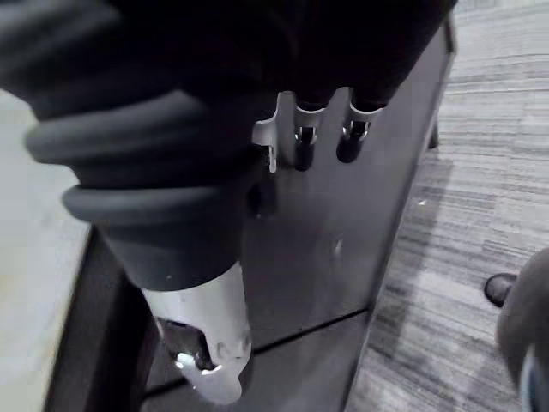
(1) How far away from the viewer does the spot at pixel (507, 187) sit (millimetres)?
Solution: The camera is 484 mm from the spot at pixel (507, 187).
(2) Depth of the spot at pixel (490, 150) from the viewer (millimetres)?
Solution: Close to 510 mm.
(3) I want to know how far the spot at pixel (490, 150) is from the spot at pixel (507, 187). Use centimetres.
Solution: Around 8.1 cm.
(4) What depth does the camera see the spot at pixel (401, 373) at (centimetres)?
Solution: It's about 54.1 cm away.
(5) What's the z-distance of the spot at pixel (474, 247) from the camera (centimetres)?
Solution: Approximately 50.0 cm.
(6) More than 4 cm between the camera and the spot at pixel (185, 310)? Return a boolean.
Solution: true
